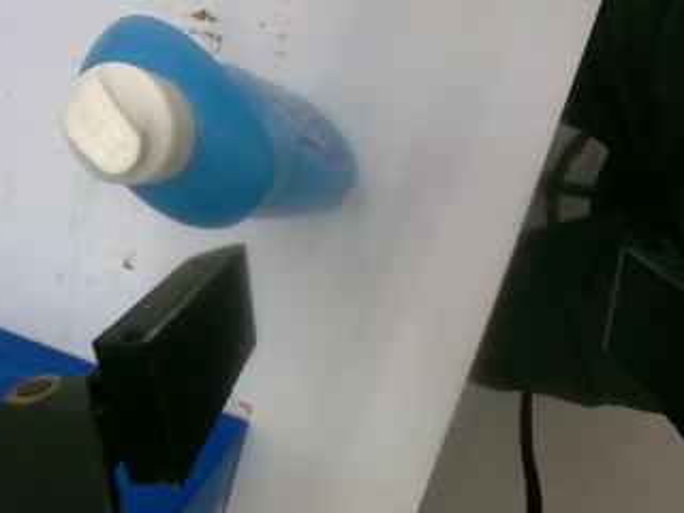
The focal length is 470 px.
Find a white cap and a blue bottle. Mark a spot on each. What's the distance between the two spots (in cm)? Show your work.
White cap: at (129, 122), depth ≈ 11.6 cm
Blue bottle: at (184, 131), depth ≈ 12.9 cm
Gap across the image ≈ 0.8 cm
Depth gap = 12.9 - 11.6 = 1.3 cm
Total distance = √(gap across the image² + depth gap²) = √(0.8² + 1.3²) = 1.5 cm
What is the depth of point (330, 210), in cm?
31.3
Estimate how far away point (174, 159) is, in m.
0.128
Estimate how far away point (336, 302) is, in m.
0.324
